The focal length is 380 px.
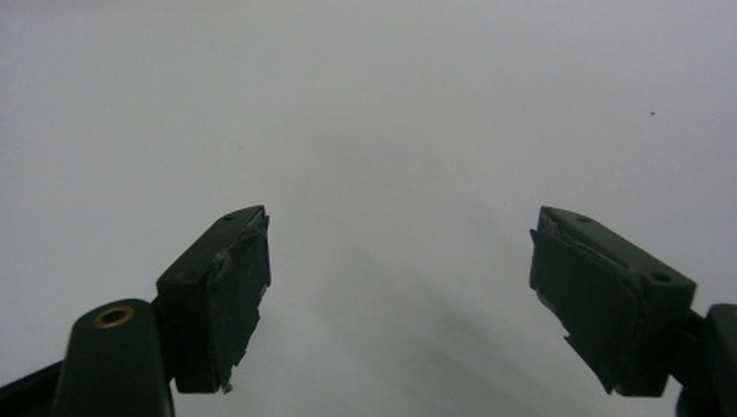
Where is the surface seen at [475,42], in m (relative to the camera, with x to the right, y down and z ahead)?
(0.061, -0.094, 0.214)

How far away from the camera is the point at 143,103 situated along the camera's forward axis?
0.581 ft

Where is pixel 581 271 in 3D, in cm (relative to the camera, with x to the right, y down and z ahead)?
(4.4, 1.3, 7.8)

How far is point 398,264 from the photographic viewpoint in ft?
0.45

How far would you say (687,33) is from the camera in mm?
228

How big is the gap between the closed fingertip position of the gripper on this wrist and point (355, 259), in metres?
0.03

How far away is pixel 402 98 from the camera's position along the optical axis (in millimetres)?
186

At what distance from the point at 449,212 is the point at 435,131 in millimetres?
45

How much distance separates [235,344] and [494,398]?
8.2 centimetres

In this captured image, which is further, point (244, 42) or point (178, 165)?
point (244, 42)

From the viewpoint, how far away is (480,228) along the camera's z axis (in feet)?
0.48

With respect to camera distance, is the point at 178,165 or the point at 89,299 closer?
the point at 89,299

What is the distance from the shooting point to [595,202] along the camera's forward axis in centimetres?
15.6

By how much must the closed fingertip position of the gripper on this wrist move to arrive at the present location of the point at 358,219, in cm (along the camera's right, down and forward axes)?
(-1.2, -0.2, 3.5)

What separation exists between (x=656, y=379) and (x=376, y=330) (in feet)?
0.25

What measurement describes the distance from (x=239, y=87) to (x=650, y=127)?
20.2 centimetres

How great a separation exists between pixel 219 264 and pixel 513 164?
136 mm

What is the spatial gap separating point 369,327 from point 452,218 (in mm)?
54

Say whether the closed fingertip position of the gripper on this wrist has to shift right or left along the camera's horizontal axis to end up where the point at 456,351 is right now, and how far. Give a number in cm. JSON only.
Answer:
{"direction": "right", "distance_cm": 2.0}

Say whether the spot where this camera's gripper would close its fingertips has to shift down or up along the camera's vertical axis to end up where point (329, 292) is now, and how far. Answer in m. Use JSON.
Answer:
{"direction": "down", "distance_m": 0.023}

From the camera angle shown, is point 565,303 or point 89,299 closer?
point 565,303

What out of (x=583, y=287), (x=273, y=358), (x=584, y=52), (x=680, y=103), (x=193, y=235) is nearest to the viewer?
(x=583, y=287)

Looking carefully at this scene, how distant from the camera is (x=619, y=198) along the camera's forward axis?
0.16 metres

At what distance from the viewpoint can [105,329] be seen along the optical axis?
59 mm

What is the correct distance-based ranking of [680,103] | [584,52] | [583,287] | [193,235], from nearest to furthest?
[583,287] → [193,235] → [680,103] → [584,52]

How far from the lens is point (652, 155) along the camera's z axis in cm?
17.2

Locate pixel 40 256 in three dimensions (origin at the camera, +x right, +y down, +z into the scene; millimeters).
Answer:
(-116, 17, 134)
